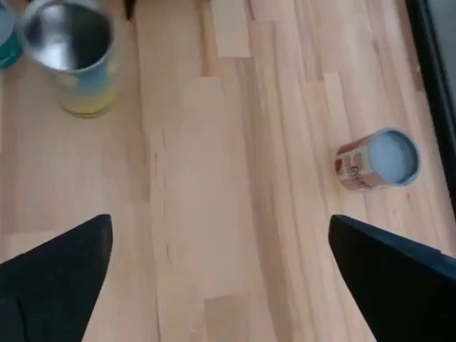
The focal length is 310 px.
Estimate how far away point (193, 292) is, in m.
0.31
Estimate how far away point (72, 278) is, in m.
0.08
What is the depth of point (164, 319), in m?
0.30
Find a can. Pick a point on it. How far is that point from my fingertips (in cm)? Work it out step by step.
Where the fingertips would meet: at (225, 226), depth: about 10.9 cm
Can: at (379, 160), depth: about 32.2 cm
Ahead = object depth - fingertip depth = 32.2 - 10.9 = 21.3 cm
Right of the fingertips: about 18.3 cm
Down from the fingertips: about -3.3 cm
Total distance = sqrt(ahead^2 + right^2 + down^2) = sqrt(21.3^2 + 18.3^2 + (-3.3)^2) = 28.3 cm
